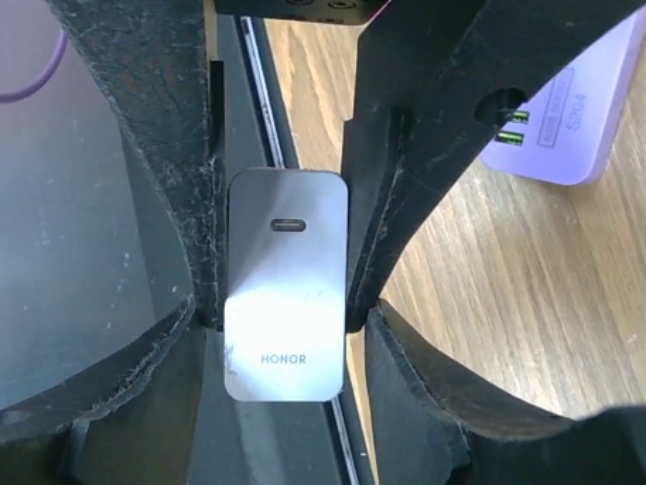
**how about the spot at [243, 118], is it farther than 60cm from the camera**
no

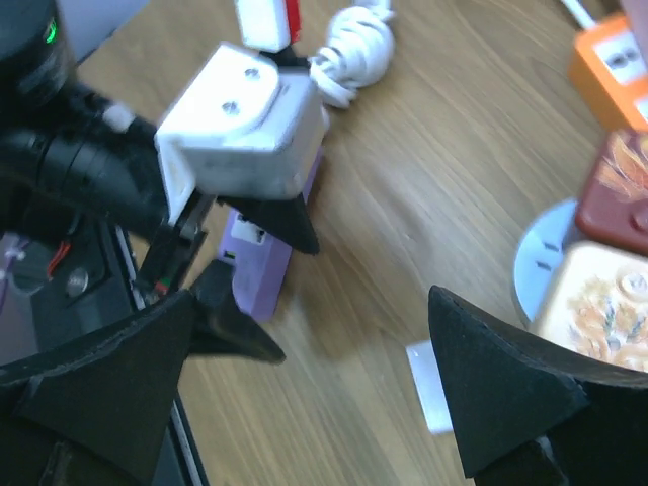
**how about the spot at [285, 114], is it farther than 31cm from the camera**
no

